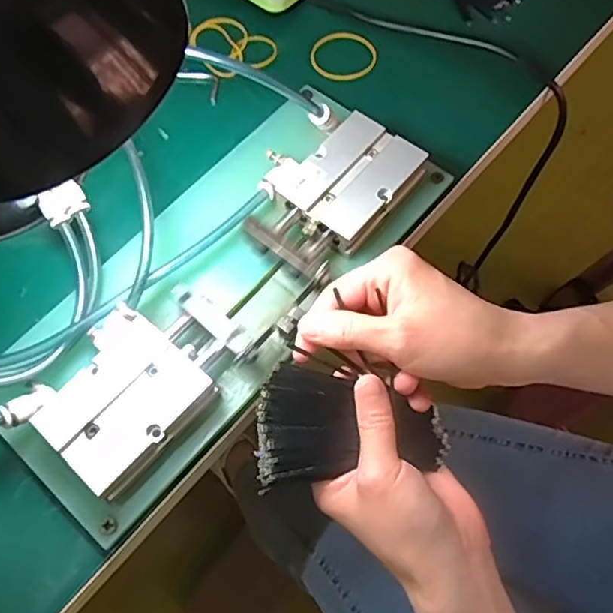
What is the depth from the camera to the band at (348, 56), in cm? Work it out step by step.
Edges: (308, 57), (378, 57)
Actual size across the view ≈ 5.0 cm
Size in the image = 378 − 308 = 70 px
Focal length ≈ 570 px
Depth = focal length × actual size / size in the image = 570 × 5.0 / 70 = 40.7 cm
